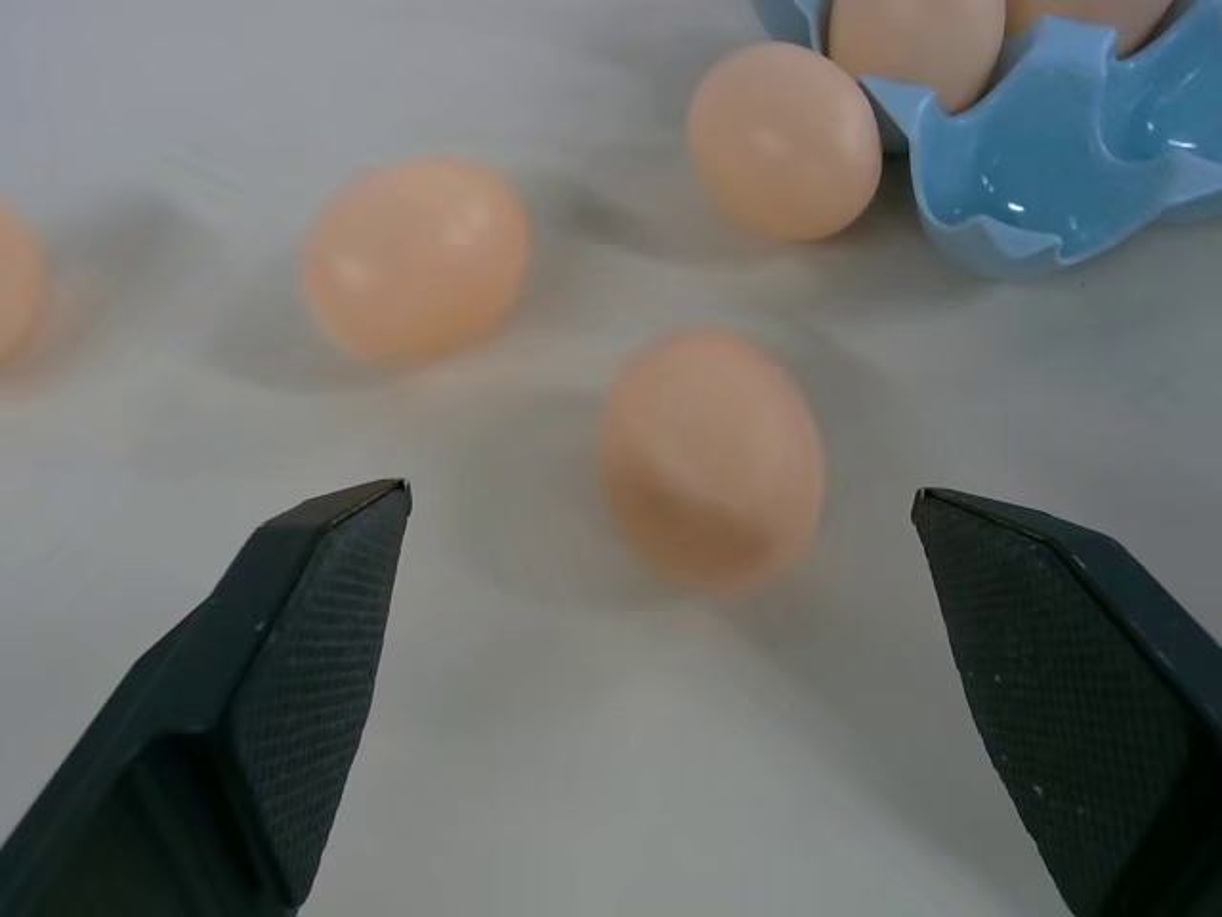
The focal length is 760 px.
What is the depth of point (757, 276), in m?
0.182
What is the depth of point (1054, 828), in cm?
7.2
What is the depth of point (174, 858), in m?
0.057
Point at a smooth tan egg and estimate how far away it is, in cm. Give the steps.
Location: (783, 128)
Endpoints: (741, 53), (831, 234)
Apparent size = sqrt((831 - 741)**2 + (234 - 53)**2) = 202 px
Real size ~ 4.4 cm
Distance = focal length * real size / apparent size = 760 * 4.4 / 202 = 16.6 cm
